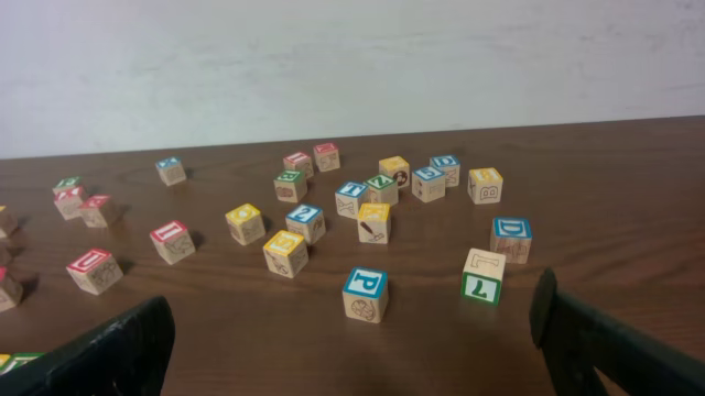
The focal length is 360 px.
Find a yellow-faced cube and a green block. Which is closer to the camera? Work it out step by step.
Yellow-faced cube: pixel (486, 179), depth ≈ 40.5 cm
Green block: pixel (480, 289), depth ≈ 29.3 cm
Comparison: 29.3 < 40.5
Closer to the camera: green block
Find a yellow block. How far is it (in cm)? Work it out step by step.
Pixel: (282, 243)
Edge pixels: (274, 252), (293, 233)
Apparent size = √((293 - 274)² + (252 - 233)²) = 27 px
Physical size ≈ 2.7 cm
Depth = focal length × physical size / apparent size = 360 × 2.7 / 27 = 36.0 cm
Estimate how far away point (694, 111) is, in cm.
56.6
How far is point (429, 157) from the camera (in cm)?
53.2
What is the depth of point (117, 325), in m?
0.076
